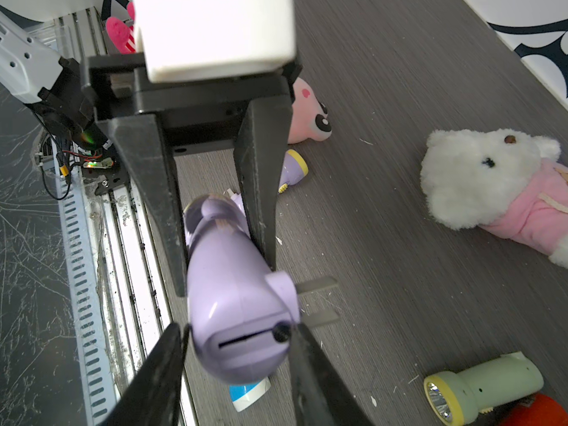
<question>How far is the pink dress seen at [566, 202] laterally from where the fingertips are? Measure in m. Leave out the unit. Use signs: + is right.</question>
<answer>0.366</answer>
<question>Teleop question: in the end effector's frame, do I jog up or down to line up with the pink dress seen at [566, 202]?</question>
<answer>down</answer>
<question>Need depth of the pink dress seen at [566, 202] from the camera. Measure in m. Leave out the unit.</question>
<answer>0.323</answer>
